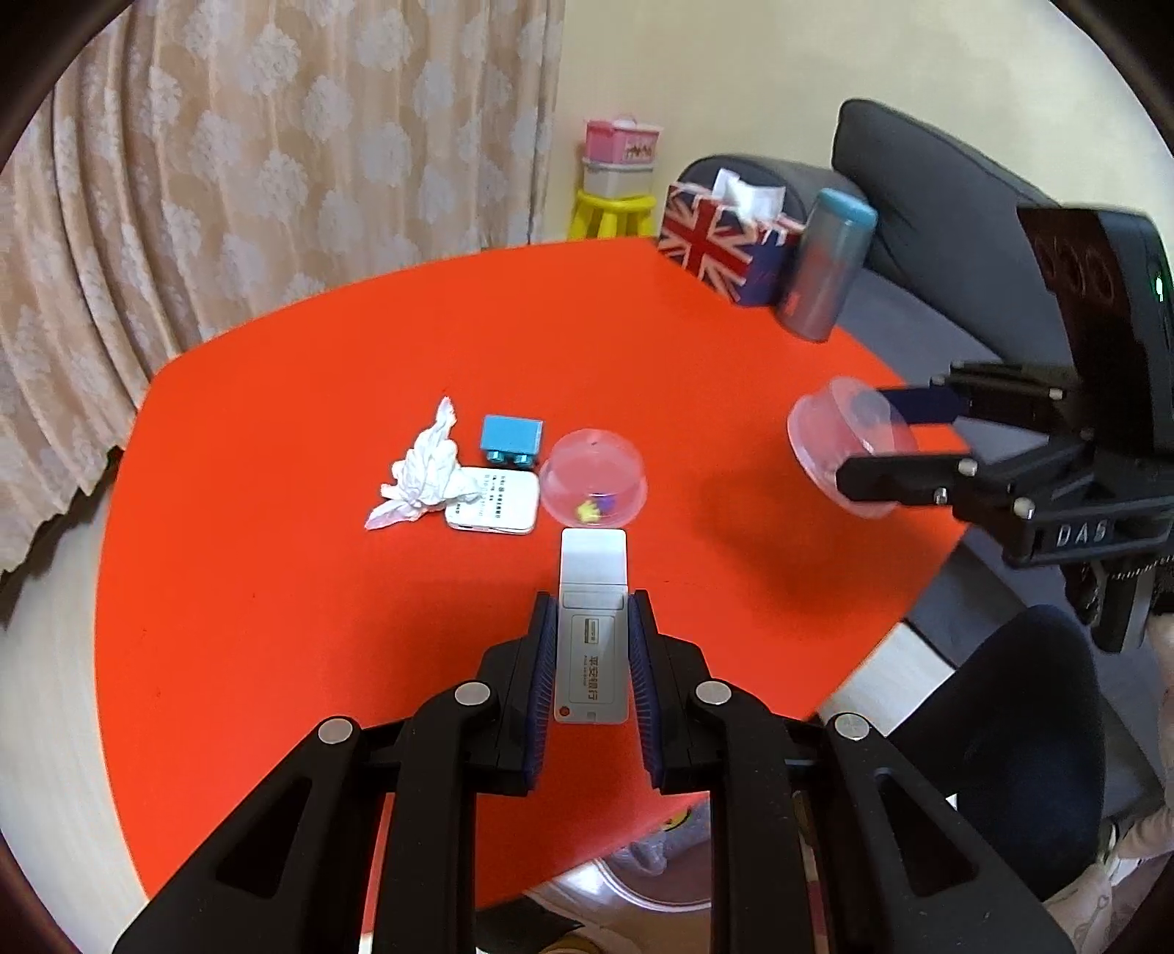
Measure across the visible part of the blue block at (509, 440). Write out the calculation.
Physical size: about 3.2 cm
Edge pixels: (481, 437), (539, 444)
Size in pixels = sqrt((539 - 481)^2 + (444 - 437)^2) = 58 px
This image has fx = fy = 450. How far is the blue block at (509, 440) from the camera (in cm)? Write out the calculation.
Depth = focal length * physical size / size in pixels = 450 * 3.2 / 58 = 24.8 cm
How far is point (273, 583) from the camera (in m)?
0.197
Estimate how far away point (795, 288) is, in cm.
39.1
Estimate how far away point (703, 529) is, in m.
0.250
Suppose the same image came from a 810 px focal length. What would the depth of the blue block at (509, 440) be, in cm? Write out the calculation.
Depth = focal length * physical size / size in pixels = 810 * 3.2 / 58 = 44.7 cm
